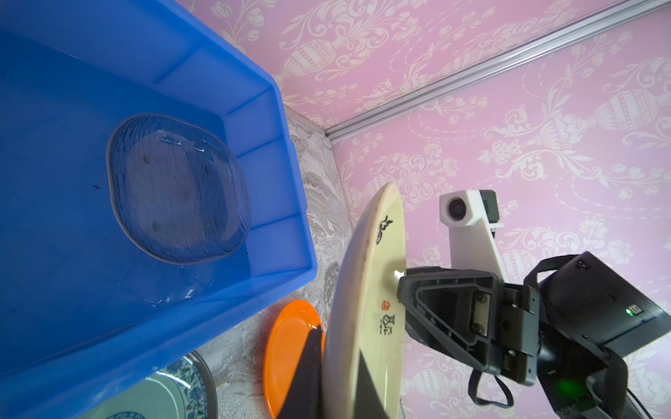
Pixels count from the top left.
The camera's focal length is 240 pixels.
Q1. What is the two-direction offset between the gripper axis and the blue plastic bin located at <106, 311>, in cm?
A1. 17.0 centimeters to the left, 5.8 centimeters down

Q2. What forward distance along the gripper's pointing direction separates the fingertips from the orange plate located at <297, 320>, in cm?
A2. 18.8 centimeters

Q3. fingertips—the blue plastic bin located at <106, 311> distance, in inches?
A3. 7.5 inches

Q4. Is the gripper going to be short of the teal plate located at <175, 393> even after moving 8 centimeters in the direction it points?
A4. No

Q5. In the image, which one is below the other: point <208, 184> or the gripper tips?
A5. The gripper tips

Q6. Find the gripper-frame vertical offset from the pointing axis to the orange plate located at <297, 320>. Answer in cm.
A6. 22.6 centimeters down

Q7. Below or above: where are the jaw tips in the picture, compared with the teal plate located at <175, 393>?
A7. Above

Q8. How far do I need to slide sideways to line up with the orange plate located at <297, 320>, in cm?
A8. 5.5 centimeters to the left

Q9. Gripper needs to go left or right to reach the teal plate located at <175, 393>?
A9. Left

